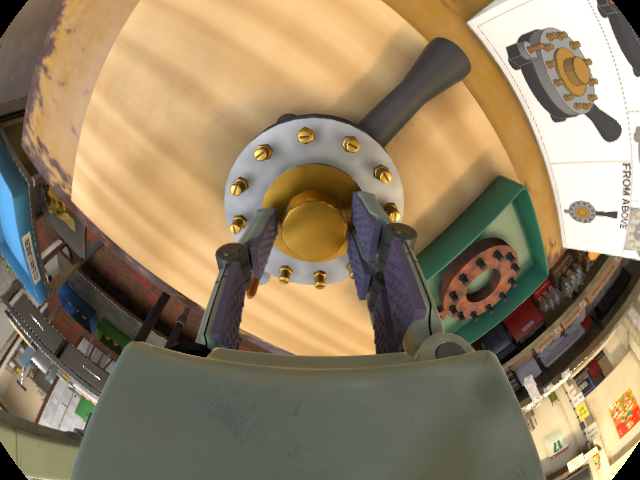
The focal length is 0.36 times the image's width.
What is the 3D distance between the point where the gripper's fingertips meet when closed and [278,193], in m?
0.037

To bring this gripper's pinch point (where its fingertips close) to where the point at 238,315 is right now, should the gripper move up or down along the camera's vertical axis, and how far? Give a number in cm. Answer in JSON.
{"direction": "down", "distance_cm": 3.1}

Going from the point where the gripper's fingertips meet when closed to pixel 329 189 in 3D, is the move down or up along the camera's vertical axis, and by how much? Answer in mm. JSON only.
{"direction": "up", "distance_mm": 29}

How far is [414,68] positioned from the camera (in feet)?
0.423

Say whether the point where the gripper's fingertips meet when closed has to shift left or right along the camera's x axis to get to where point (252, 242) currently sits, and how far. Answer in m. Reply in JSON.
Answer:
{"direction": "left", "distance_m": 0.029}

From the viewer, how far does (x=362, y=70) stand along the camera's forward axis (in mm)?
154

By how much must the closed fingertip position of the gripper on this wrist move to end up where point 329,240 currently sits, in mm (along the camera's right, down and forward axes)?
(9, 3, 4)

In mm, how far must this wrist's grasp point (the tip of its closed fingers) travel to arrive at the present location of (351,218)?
28

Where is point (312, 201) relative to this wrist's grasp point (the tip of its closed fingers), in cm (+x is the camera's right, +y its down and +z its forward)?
(0.0, -1.8, -0.7)

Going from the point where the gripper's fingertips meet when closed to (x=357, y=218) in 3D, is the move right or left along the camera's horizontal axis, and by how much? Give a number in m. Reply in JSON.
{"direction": "right", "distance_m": 0.025}

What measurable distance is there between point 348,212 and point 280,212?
0.045 m

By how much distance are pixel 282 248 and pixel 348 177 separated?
0.068m

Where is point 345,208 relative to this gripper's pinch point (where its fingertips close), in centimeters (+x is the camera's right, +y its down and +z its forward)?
(2.0, -1.8, 1.7)

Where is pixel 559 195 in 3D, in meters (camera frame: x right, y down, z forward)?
(0.361, -0.067, 0.201)

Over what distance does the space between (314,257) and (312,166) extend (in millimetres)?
56

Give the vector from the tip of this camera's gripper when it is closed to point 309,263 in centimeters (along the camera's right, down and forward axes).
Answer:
(-0.5, 2.1, 4.8)

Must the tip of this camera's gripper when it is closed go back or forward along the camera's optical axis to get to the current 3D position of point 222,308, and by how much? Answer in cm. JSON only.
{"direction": "back", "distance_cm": 6.3}

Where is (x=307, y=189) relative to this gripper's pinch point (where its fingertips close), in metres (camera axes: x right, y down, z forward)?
(-0.004, -0.029, 0.010)

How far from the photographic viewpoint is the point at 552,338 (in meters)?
0.939

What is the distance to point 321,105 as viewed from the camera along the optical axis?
0.562ft
